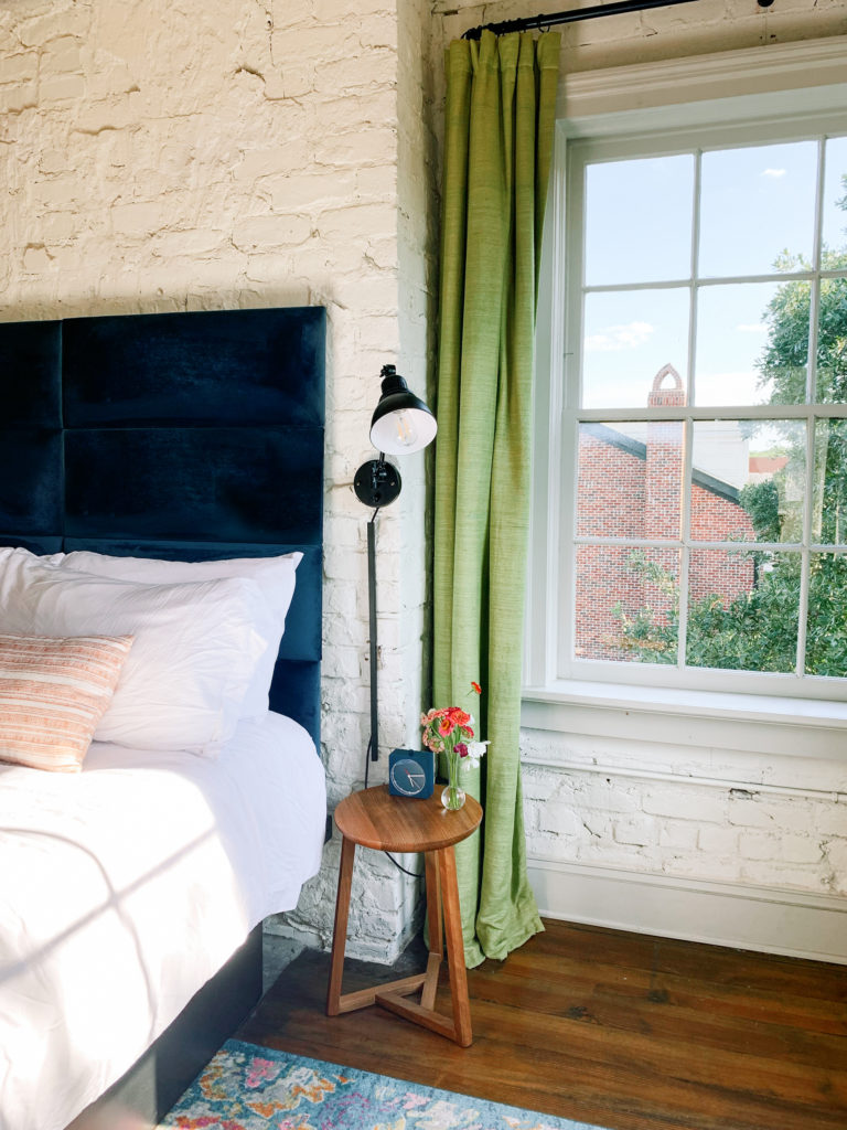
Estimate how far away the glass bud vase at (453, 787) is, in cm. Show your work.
Edges: (452, 751), (452, 811)
True size ≈ 15.3 cm
Apparent size = 811 - 751 = 60 px
Focal length ≈ 810 px
Distance from the camera = focal length * true size / apparent size = 810 * 15.3 / 60 = 206.6 cm
